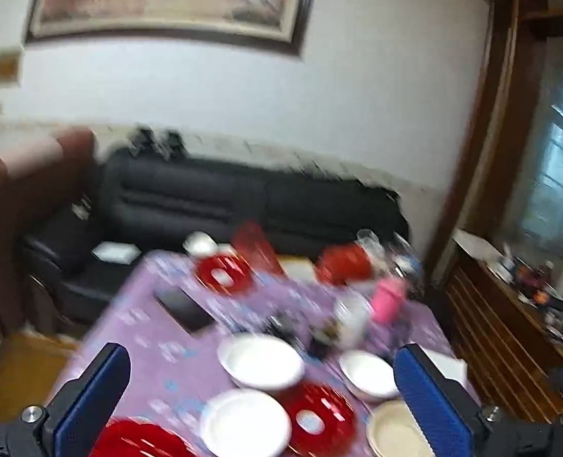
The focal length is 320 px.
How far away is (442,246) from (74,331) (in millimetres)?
2141

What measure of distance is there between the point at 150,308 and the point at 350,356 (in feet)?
1.491

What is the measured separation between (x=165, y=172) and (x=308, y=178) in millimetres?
798

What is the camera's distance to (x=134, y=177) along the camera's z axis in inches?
61.14

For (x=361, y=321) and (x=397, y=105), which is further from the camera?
(x=397, y=105)

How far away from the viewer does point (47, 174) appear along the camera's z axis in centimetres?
122.1

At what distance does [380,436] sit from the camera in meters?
0.473

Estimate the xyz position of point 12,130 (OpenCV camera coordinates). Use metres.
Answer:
(-1.932, -0.771, 1.578)

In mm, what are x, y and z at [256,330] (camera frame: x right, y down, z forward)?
(-56, 230, 685)

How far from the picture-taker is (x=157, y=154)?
164.4 centimetres

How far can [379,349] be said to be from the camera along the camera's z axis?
2.356 ft

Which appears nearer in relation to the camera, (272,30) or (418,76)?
(272,30)

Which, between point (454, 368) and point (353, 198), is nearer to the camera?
point (454, 368)

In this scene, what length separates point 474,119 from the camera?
60.08 inches

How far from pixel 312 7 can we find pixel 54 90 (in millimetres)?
1701

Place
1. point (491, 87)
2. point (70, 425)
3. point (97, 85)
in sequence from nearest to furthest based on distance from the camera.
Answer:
point (70, 425), point (491, 87), point (97, 85)

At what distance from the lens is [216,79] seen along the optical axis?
164.3 cm

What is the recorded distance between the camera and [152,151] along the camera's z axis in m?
1.653

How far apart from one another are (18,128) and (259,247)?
202.1cm

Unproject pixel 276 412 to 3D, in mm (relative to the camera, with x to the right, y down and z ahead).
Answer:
(-5, 288, 434)

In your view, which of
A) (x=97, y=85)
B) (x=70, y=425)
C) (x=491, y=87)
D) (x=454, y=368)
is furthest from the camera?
(x=97, y=85)

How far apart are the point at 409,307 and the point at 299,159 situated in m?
1.181

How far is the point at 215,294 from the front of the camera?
76.6 cm
